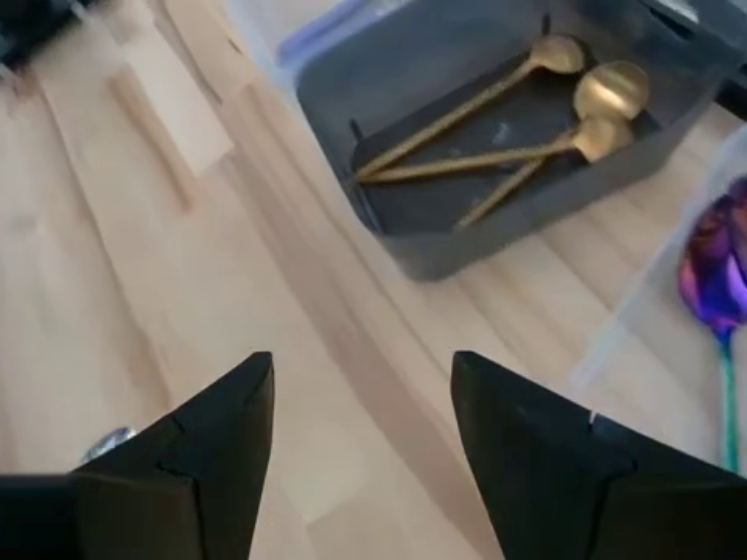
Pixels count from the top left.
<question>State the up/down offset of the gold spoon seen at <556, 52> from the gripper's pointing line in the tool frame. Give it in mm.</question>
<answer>up: 83</answer>
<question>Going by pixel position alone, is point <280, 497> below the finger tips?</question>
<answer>yes</answer>
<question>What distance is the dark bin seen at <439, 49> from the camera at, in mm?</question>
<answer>311</answer>
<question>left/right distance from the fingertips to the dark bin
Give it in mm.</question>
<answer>right: 62</answer>
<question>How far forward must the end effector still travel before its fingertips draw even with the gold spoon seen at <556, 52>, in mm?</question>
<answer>271</answer>
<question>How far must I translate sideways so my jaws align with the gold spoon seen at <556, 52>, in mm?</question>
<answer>right: 145</answer>
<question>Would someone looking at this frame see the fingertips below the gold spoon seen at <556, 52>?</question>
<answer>yes</answer>
